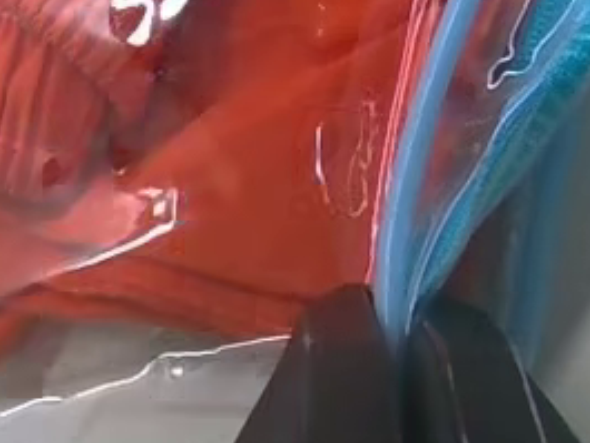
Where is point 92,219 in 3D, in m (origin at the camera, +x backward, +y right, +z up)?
(-0.123, -0.028, 0.000)

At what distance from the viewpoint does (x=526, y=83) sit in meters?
0.091

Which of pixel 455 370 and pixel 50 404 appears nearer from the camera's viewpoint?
pixel 455 370

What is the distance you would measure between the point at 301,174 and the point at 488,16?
30 mm

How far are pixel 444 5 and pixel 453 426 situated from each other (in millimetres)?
47

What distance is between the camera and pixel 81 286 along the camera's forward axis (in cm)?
12.0

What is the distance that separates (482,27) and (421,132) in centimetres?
1.4

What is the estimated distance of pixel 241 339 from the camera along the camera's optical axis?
11.5 centimetres

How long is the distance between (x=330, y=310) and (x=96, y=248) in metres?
0.050

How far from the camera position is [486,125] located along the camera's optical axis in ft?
0.297

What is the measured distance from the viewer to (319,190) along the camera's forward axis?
0.356 ft

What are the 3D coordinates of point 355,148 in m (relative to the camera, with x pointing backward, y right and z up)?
(-0.106, 0.007, 0.009)

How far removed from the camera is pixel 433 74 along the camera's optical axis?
88mm

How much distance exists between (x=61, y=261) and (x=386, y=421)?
0.068 m

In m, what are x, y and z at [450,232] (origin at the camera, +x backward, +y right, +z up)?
(-0.088, 0.016, -0.001)

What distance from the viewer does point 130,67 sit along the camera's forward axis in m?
0.119

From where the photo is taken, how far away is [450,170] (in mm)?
89

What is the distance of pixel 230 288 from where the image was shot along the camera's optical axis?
0.113 metres
